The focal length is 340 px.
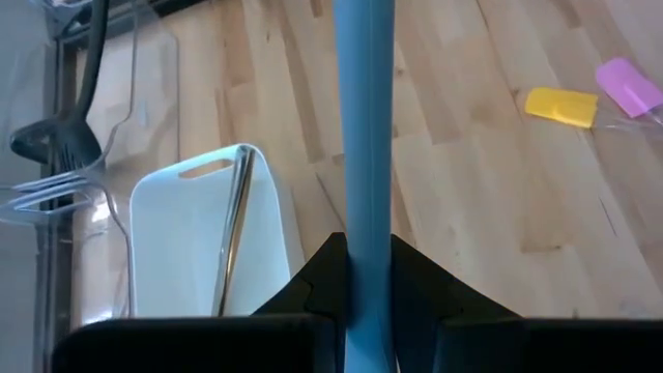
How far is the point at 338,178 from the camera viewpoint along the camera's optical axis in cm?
35.5

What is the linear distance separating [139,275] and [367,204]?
0.291m

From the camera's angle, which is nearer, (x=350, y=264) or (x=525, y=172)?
(x=350, y=264)

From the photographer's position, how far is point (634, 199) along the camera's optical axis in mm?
288

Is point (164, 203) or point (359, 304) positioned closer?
point (359, 304)

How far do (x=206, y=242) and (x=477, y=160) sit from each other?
0.295 m

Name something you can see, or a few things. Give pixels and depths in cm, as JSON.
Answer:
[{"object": "thin stick", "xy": [233, 233], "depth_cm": 30.5}, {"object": "long pale blue-grey handle", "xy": [367, 155], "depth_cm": 7.0}]

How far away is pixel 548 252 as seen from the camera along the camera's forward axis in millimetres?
293

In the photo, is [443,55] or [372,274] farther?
[443,55]

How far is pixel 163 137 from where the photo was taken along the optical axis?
422mm

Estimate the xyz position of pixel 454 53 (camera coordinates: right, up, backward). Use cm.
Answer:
(12.9, 14.7, -36.0)

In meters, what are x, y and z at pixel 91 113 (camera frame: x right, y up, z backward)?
(-0.336, 0.106, -0.460)

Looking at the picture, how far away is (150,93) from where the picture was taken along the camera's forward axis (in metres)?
0.444

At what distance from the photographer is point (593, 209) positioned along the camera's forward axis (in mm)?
294

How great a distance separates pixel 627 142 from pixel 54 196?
53.4cm

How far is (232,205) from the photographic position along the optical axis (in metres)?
0.300

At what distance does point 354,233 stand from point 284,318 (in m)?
0.045

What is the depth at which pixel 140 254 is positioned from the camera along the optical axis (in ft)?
0.986
